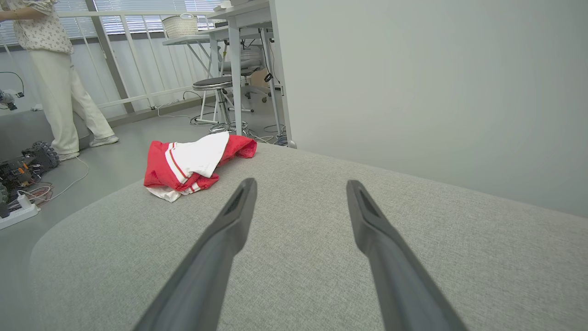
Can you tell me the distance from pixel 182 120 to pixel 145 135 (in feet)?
1.452

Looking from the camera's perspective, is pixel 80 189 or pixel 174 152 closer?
pixel 174 152

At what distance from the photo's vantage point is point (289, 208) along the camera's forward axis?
0.328 meters

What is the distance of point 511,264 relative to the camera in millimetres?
214

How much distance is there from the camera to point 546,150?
398 millimetres

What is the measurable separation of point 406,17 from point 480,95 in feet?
0.729

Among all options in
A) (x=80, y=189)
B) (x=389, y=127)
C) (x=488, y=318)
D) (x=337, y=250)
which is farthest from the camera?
(x=80, y=189)

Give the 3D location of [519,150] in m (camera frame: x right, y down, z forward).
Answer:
(0.447, -0.031, 0.427)

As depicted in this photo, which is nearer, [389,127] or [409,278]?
[409,278]

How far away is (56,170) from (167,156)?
2.263 m

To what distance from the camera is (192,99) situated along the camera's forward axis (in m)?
3.105

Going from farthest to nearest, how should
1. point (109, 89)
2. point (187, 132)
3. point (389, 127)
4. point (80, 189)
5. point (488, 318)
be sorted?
1. point (109, 89)
2. point (187, 132)
3. point (80, 189)
4. point (389, 127)
5. point (488, 318)

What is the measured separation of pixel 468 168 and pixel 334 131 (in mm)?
373

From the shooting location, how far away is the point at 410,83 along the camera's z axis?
51.9 cm

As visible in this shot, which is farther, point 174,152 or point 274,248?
point 174,152

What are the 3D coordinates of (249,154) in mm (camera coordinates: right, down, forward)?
(-102, -26, 514)

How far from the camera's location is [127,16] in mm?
2353

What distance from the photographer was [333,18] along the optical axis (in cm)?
57.8

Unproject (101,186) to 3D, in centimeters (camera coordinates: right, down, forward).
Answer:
(-126.6, 13.5, 143.6)

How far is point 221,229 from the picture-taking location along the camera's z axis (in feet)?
0.254

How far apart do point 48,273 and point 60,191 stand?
1733 millimetres

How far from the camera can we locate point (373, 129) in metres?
0.635

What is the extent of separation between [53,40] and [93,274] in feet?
7.712
